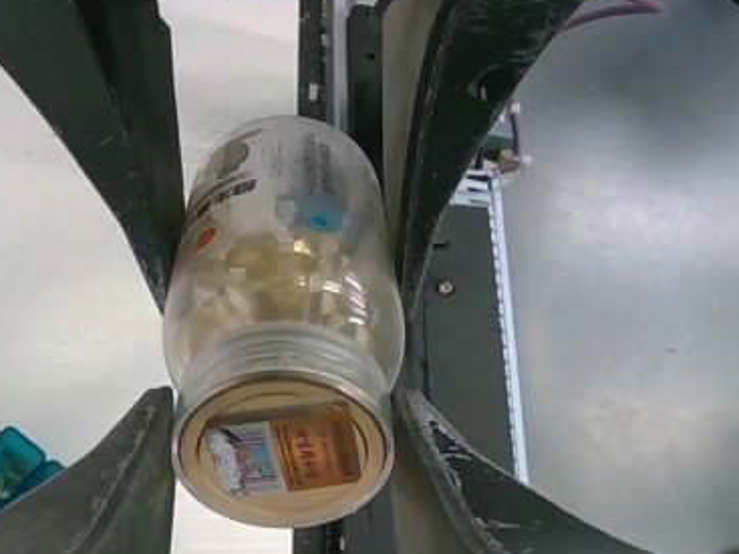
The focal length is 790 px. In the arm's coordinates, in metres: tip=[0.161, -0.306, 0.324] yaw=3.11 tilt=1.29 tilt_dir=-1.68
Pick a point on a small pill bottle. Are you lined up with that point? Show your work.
Small pill bottle: at (282, 317)
Going straight down, the gripper lands at: (291, 407)
Gap right in the picture: about -0.004 m
Gap up in the picture: about 0.013 m
Picture right, in the arm's axes = (cos(yaw), sin(yaw)) = (cos(3.11), sin(3.11)) = (-1.000, 0.032)
Picture up, in the arm's axes = (-sin(yaw), cos(yaw)) = (-0.032, -1.000)
Move = gap right * picture right + gap up * picture up = -0.004 * (-1.000, 0.032) + 0.013 * (-0.032, -1.000) = (0.004, -0.013) m
Goal = tip + move = (0.161, -0.306) + (0.004, -0.013) = (0.165, -0.319) m
Distance to move = sqrt(0.004^2 + (-0.013)^2) = 0.014 m
Lined up (within 0.02 m)? 0.014 < 0.02, so yes
